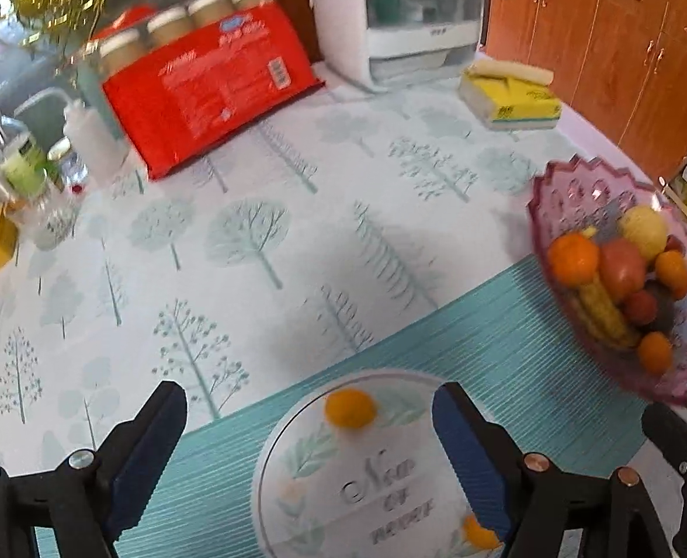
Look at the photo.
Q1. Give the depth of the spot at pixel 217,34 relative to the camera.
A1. Approx. 35.9 cm

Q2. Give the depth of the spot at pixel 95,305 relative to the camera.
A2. Approx. 32.1 cm

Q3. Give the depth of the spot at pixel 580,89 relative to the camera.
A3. Approx. 140.2 cm

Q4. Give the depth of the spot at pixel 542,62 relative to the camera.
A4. Approx. 152.8 cm

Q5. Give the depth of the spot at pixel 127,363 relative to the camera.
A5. Approx. 28.7 cm

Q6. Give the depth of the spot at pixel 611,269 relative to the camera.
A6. Approx. 26.3 cm

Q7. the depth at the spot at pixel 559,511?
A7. Approx. 5.5 cm

